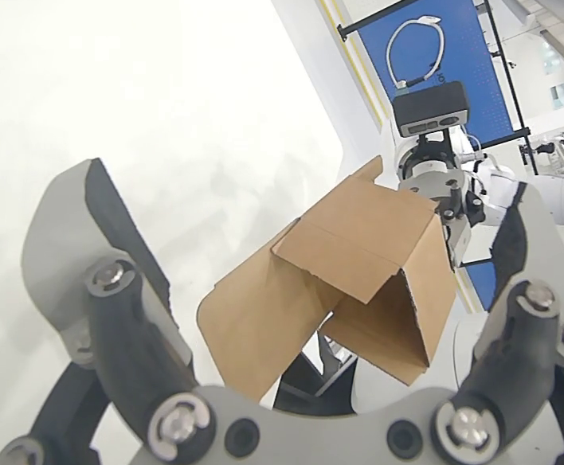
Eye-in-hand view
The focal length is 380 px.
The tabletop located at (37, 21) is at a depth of 32.7cm.
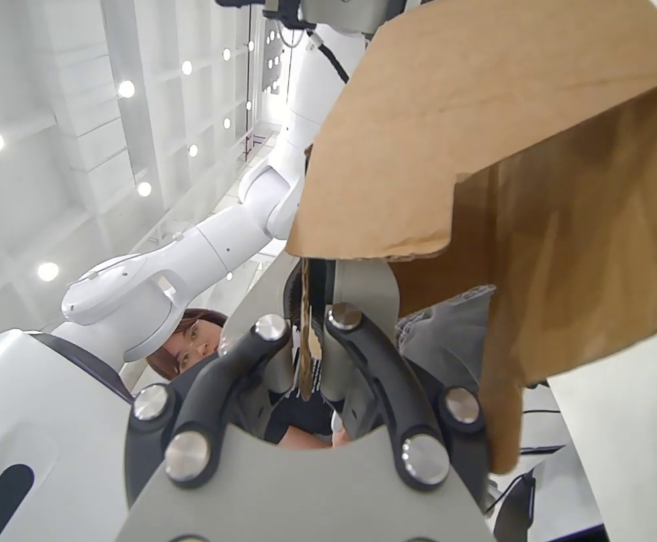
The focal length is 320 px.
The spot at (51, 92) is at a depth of 299.5cm.
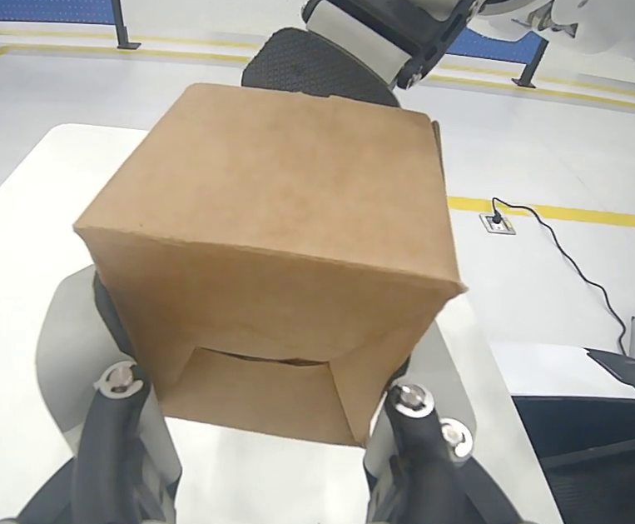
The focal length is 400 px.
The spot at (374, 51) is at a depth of 15.2cm.
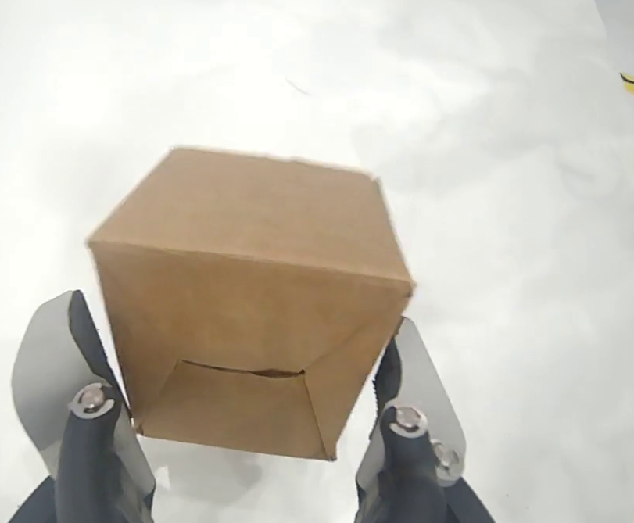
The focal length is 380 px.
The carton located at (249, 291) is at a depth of 8.4cm.
